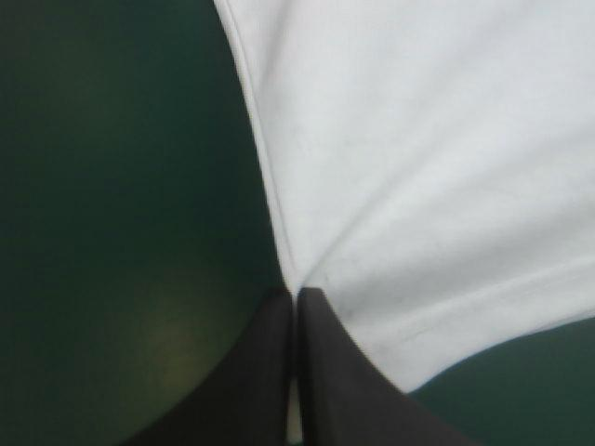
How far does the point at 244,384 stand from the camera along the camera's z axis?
7.4 cm

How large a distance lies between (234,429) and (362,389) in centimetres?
2.2

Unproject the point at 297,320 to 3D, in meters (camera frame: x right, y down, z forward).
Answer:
(0.001, 0.027, 0.104)

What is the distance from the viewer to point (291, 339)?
0.102 meters

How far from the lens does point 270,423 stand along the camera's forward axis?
0.064 meters

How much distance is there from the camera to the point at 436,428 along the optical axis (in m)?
0.062

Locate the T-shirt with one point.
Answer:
[418,185]

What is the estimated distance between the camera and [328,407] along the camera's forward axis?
0.068m

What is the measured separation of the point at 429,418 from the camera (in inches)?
2.51

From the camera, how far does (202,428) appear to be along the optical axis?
6.1 cm

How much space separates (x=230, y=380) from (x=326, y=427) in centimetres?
2.0

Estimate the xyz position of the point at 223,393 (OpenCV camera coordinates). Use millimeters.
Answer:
(-11, 30, 72)

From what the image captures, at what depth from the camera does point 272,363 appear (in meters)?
0.082
